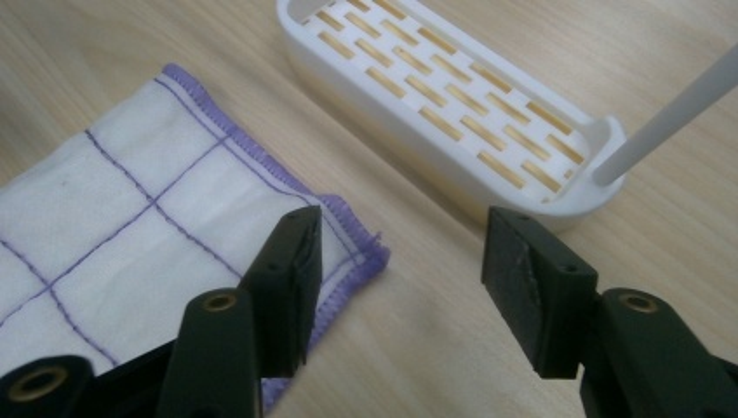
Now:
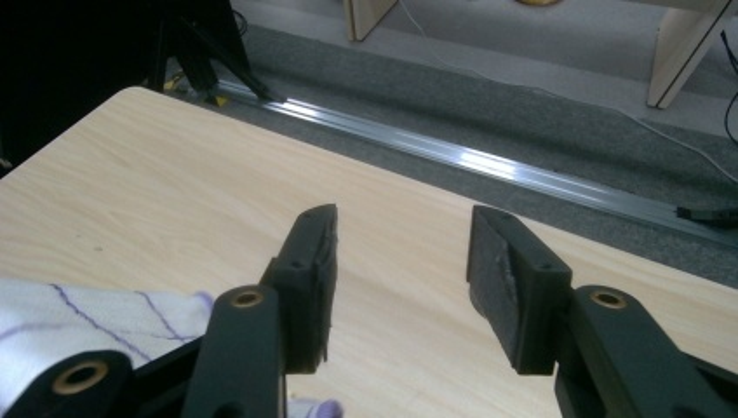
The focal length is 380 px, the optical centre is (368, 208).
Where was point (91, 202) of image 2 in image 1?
out of view
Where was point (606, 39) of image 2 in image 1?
out of view
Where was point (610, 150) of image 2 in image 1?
out of view
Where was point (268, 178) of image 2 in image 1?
out of view
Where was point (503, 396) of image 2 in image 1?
out of view
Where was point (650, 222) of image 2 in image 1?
out of view
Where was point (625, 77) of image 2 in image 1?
out of view
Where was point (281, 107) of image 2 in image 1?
out of view
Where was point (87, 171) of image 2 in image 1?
out of view
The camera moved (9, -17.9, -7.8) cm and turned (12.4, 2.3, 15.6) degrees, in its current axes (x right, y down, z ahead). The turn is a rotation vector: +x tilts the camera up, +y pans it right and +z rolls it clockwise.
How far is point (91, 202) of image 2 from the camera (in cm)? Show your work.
Match in image 1: out of view, so can't triangulate
Depth by eye ≈ 40.4 cm
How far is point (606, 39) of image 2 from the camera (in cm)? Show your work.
Match in image 1: out of view, so can't triangulate
Depth by eye ≈ 154.0 cm
